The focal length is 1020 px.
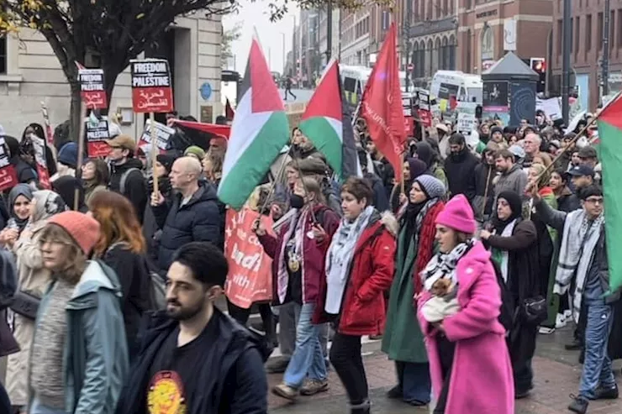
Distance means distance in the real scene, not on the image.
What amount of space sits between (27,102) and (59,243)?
23.8 metres

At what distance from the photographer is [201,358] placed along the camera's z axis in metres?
3.83

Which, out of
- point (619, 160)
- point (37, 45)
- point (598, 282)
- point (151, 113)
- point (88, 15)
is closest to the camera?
point (619, 160)

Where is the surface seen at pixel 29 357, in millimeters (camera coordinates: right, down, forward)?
(-1323, 707, 5014)

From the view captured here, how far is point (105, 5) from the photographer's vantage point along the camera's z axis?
767 inches

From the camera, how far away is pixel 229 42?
7544 centimetres

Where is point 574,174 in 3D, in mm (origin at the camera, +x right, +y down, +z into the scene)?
(2491, -306, 9525)

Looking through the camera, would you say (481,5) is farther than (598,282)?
Yes

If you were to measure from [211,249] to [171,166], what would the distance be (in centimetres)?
475

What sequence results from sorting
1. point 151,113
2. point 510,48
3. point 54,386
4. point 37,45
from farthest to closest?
point 510,48, point 37,45, point 151,113, point 54,386

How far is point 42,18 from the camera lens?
65.9 ft

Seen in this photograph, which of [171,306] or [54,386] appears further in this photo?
[54,386]

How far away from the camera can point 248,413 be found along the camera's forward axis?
12.3ft

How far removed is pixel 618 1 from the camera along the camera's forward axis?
5866cm

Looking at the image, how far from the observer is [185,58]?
3165 centimetres

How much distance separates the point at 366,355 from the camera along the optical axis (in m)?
9.45

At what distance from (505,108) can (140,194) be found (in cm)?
2028

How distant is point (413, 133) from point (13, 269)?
11540 millimetres

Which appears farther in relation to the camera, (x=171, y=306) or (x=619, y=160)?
(x=619, y=160)

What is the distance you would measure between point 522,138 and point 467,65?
60.7 metres

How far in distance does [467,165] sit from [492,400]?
7.76 metres

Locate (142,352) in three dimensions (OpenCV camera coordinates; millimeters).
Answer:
(-640, 553, 4012)

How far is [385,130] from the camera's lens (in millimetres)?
8908
